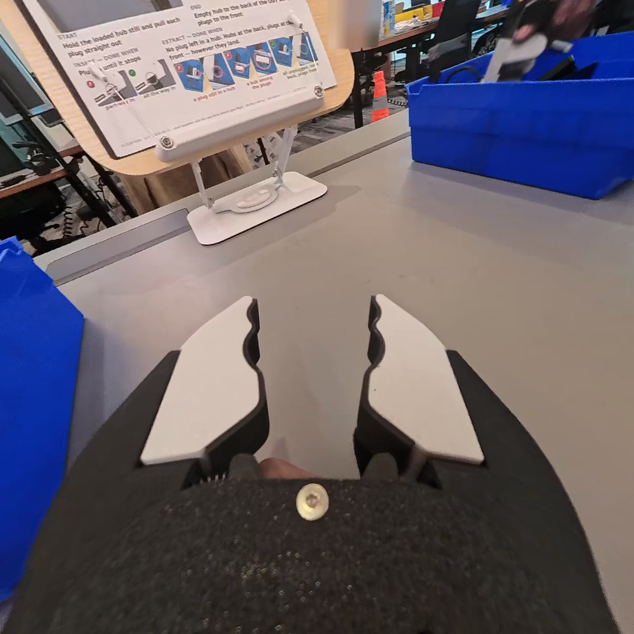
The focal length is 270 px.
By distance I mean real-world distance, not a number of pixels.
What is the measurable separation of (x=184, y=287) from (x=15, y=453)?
0.207 m

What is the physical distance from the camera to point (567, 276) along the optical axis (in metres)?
0.221

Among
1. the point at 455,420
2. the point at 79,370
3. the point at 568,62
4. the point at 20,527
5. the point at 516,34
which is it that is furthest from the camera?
the point at 516,34

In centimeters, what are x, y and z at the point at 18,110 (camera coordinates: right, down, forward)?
(-131.0, -90.7, 116.8)

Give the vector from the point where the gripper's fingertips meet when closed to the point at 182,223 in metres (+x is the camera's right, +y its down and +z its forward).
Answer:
(-0.239, -0.158, 0.332)

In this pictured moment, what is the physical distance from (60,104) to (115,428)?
36.8 cm

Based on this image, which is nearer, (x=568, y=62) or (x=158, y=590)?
(x=158, y=590)

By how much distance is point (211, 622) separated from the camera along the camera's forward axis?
0.037m

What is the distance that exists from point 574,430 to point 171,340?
31.7cm

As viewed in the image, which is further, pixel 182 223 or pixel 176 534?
pixel 182 223

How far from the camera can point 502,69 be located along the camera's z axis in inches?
15.57

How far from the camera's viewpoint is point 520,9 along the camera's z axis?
13.43 inches

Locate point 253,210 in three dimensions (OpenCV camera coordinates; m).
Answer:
(-0.104, -0.175, 0.438)

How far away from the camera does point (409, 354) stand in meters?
0.088

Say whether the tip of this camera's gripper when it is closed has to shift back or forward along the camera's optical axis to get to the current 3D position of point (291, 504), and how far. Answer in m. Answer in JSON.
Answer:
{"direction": "back", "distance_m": 0.094}

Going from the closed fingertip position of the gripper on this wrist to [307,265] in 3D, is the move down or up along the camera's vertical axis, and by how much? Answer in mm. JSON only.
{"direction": "up", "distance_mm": 50}

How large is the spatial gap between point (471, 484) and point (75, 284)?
527 mm

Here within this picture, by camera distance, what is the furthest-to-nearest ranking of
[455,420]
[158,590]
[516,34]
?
[516,34]
[455,420]
[158,590]

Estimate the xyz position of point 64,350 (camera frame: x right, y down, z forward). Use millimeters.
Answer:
(-245, 33, 259)

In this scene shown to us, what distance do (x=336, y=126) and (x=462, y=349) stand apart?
431.4cm

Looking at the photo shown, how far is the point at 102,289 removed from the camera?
1.216 ft

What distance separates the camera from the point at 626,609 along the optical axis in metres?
0.105

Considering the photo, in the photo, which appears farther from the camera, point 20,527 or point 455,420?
point 20,527

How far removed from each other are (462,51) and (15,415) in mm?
3506

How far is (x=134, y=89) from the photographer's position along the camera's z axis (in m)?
0.278

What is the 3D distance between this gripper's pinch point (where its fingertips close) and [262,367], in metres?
0.104

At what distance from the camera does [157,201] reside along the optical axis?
4.375 ft
